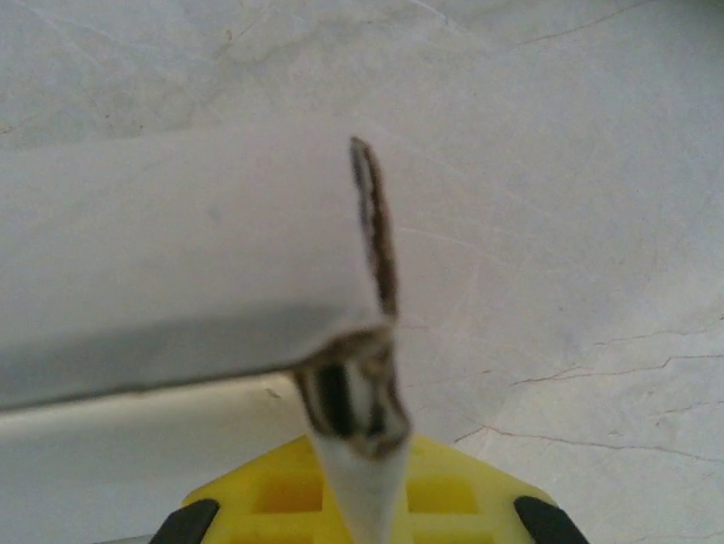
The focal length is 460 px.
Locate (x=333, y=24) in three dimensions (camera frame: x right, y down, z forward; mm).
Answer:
(-8, -66, 122)

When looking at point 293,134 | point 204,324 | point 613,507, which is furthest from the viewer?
point 613,507

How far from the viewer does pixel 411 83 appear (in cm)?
12.6

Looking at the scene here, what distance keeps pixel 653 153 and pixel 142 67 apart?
0.144 m

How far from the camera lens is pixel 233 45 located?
0.120m

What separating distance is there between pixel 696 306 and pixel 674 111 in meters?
0.059

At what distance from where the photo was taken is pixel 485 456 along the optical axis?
14.0cm

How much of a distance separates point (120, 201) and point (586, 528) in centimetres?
16.8

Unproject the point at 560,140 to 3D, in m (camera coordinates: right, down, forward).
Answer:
(0.057, -0.038, 0.131)

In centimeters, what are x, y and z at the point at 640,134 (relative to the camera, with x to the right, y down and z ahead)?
(8.1, -4.0, 13.3)

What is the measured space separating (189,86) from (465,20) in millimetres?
76

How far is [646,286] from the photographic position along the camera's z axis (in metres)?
0.139

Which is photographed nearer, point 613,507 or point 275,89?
point 275,89

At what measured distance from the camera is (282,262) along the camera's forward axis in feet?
0.349

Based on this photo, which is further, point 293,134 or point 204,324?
point 293,134

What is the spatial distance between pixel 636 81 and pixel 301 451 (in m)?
0.134

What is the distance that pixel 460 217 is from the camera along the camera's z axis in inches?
5.16

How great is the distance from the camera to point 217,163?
0.376 feet

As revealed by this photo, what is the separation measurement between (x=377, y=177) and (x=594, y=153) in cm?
6.3

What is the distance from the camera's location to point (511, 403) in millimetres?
139

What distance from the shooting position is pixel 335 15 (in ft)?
0.400

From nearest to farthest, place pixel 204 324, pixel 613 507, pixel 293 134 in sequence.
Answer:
pixel 204 324, pixel 293 134, pixel 613 507
